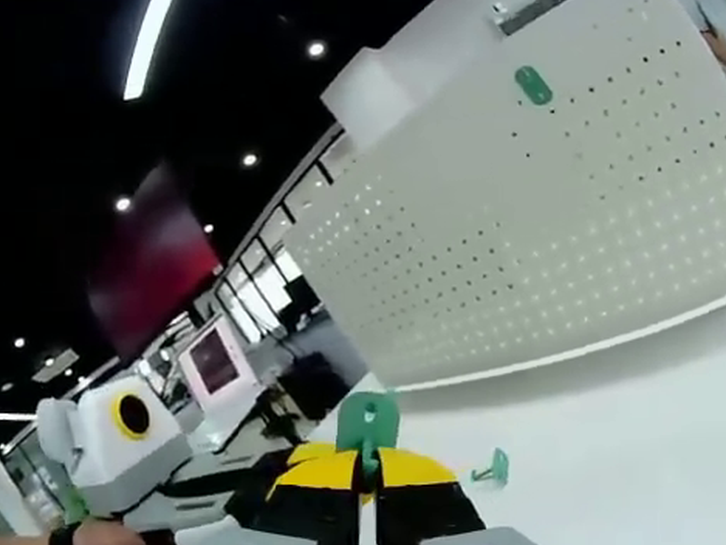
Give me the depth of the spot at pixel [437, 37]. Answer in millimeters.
Looks like 2234mm.
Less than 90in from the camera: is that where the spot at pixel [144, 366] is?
Nope
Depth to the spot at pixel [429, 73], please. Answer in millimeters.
Roughly 2433mm.
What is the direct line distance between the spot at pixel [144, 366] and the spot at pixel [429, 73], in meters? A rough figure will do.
That's roughly 6.21m.
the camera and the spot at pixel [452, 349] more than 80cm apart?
Nope
